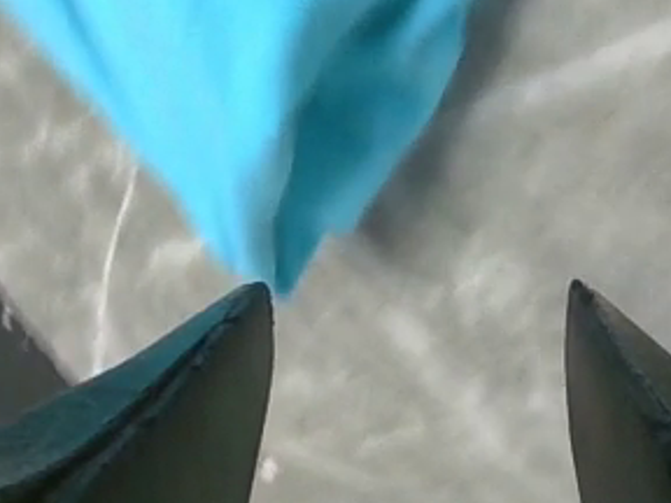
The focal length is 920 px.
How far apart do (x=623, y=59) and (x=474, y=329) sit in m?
0.084

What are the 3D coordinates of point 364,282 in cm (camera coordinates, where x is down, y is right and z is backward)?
(0.8, 0.8, -25.0)

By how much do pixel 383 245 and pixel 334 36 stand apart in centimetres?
8.1

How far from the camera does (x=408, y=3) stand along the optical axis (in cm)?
17.3

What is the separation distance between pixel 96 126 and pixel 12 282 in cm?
11.8

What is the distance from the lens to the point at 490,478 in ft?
0.823

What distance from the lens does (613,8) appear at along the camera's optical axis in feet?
0.552

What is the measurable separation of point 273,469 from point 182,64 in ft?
0.584

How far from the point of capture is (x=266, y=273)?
0.691 ft

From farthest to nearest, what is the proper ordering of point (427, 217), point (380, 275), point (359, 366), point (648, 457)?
point (359, 366) → point (380, 275) → point (427, 217) → point (648, 457)

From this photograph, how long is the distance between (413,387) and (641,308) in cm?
8.0

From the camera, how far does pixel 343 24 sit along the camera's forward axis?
0.551 feet

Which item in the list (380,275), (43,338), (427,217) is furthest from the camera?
(43,338)

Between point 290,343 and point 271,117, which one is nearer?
point 271,117

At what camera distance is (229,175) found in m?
0.187

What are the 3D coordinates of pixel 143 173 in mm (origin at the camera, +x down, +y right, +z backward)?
(-25, -60, -296)

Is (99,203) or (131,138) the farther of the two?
(99,203)

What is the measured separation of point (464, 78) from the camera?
0.198 m

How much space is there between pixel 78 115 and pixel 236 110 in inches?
5.72

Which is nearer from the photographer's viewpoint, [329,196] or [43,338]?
[329,196]

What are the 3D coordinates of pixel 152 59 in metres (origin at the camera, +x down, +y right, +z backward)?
(-0.040, -0.037, -0.193)

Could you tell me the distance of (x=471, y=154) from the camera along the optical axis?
20.6 cm

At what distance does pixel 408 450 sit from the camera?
26.9cm
